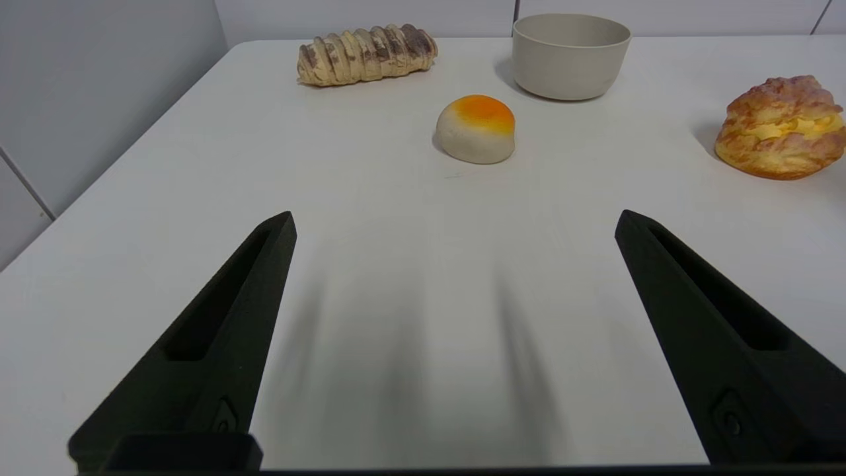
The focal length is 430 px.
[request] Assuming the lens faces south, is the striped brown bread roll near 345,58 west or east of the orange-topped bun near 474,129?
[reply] East.
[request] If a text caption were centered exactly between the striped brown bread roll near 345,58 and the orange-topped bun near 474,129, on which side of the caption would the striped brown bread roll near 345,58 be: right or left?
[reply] Left.
